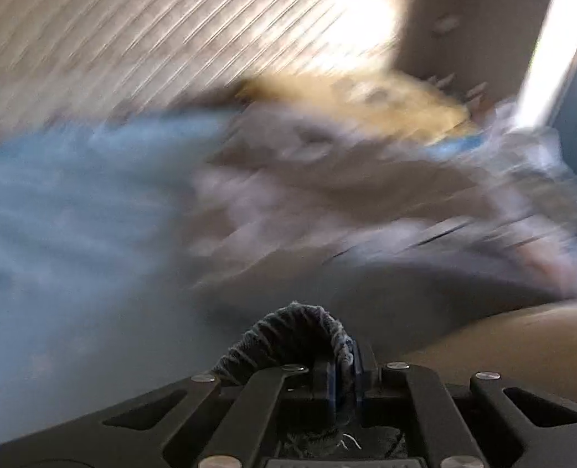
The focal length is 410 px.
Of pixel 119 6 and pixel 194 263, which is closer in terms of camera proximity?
pixel 194 263

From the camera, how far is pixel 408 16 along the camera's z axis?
1273mm

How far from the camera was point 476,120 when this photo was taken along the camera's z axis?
137.8 centimetres

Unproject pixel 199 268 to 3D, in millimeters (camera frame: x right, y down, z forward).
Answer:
(-106, 39, 478)

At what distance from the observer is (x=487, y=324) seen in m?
0.318

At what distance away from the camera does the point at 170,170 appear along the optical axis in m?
0.735

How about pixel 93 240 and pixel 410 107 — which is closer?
pixel 93 240

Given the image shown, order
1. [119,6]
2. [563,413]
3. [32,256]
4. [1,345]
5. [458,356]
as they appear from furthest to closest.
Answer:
[119,6] > [32,256] > [1,345] > [458,356] > [563,413]

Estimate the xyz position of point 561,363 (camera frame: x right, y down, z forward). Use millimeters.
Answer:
(218, 107, 268)

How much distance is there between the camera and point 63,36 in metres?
0.652

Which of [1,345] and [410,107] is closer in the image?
[1,345]

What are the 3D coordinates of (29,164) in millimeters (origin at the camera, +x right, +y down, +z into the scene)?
(-511, -136, 677)

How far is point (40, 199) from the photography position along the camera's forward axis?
1.977 ft

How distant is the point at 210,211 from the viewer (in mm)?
589

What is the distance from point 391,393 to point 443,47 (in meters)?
1.682

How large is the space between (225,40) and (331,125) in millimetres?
362

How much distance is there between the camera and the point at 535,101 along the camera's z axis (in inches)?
56.62

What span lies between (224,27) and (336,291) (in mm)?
774

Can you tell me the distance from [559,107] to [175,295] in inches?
80.04

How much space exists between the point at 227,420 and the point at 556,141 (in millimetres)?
2233

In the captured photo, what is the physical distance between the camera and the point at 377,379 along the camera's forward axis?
93mm

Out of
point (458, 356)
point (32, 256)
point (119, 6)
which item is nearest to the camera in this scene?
point (458, 356)

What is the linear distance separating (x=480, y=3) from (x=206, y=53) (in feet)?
3.580
